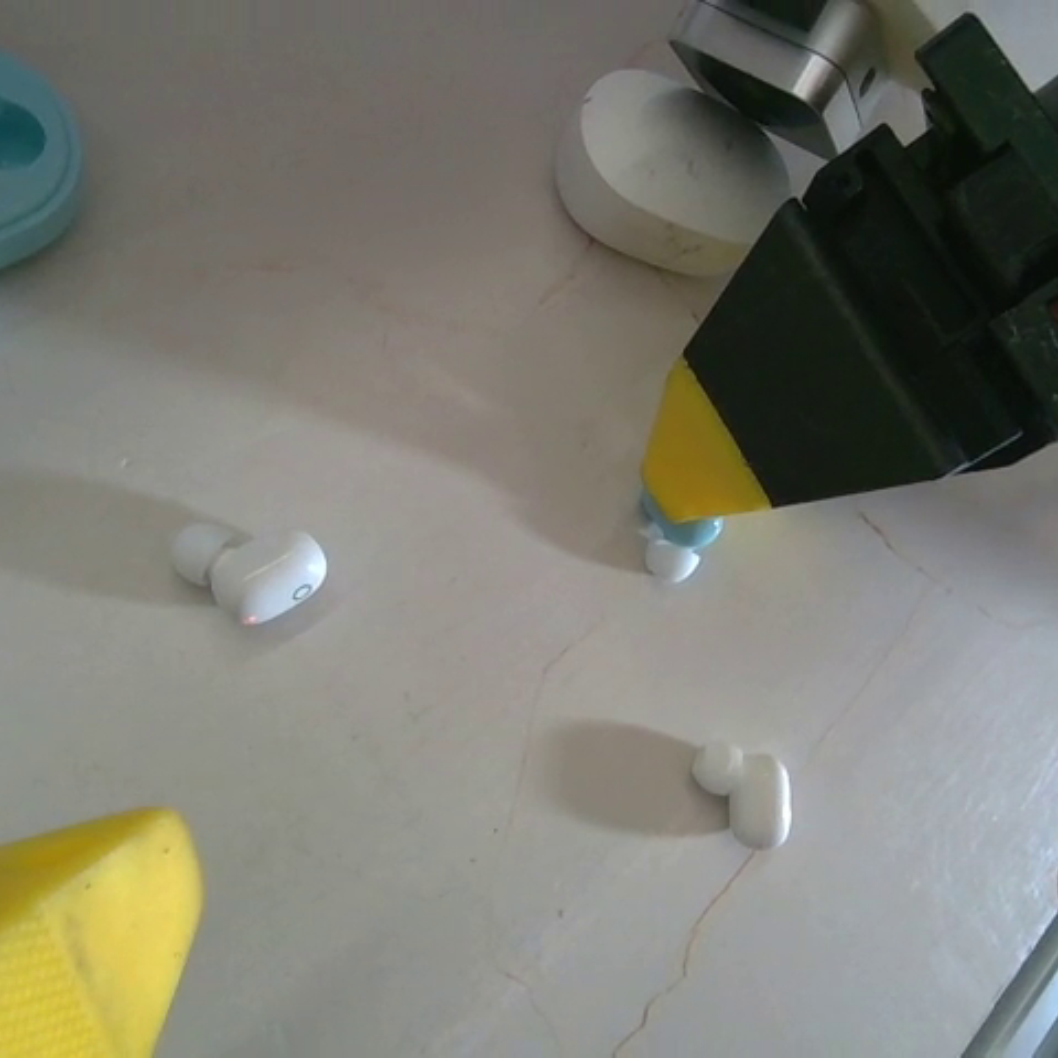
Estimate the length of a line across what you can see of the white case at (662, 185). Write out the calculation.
Actual size ~ 4.4 cm
Edges: (622, 253), (714, 100)
Apparent size = sqrt((714 - 622)**2 + (253 - 100)**2) = 179 px
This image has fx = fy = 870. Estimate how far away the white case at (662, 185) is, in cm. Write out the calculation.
Distance = focal length * actual size / apparent size = 870 * 4.4 / 179 = 21.4 cm
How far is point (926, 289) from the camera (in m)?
0.150
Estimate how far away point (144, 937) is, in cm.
8.5
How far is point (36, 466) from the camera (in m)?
0.162
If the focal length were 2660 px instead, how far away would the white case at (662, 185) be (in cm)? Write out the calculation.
Distance = focal length * actual size / apparent size = 2660 * 4.4 / 179 = 65.4 cm
